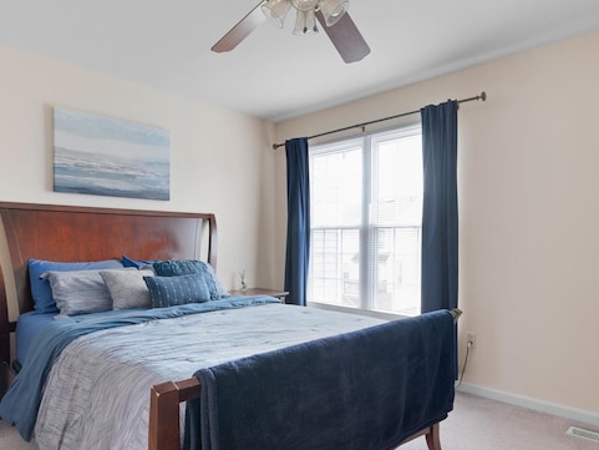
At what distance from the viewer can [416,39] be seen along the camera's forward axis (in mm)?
3039

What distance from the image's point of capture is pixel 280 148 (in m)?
4.93

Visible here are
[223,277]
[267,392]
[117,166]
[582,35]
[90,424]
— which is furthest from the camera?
[223,277]

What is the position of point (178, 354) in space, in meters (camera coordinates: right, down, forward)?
(-0.54, 0.58, 1.81)

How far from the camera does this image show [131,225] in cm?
358

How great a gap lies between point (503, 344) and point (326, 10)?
2745 mm

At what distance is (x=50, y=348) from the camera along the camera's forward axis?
2149mm

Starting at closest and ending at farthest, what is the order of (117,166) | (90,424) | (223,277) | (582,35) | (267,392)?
(267,392), (90,424), (582,35), (117,166), (223,277)

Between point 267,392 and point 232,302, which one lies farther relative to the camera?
point 232,302

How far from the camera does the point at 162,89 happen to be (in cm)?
387

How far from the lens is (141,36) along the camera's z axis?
288cm

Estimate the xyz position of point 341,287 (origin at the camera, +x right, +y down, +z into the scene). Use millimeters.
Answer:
(435, 654, 4358)

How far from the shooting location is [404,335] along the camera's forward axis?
2037 mm

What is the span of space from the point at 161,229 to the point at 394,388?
260cm

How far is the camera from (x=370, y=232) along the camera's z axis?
13.5ft

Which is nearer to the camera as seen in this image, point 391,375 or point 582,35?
point 391,375

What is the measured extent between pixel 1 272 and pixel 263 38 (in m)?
2.48

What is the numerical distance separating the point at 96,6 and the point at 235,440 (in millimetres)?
2550

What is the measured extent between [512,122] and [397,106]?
101 cm

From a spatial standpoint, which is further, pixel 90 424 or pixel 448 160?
pixel 448 160

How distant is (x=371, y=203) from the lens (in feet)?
13.5

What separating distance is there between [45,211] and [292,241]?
237 centimetres

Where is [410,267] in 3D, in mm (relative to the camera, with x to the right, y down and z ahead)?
(998, 387, 3819)
